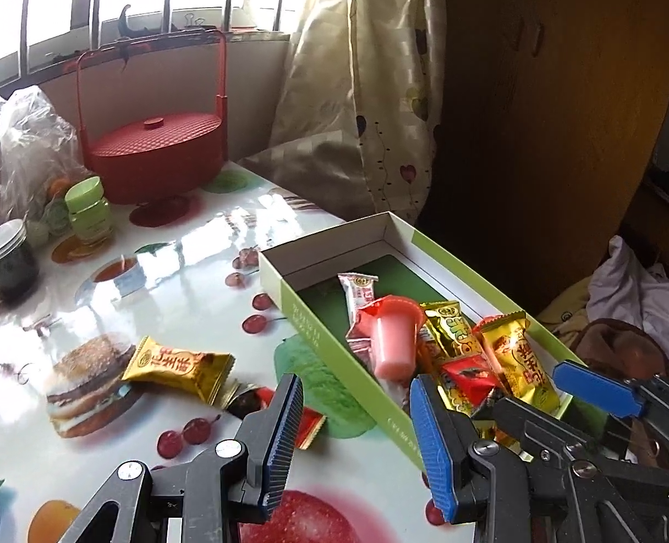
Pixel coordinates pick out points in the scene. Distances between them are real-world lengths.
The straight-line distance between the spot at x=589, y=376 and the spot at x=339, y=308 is 19 centimetres.
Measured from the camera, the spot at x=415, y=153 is 68 centimetres away.
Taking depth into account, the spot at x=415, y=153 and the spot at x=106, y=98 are 62 centimetres apart.
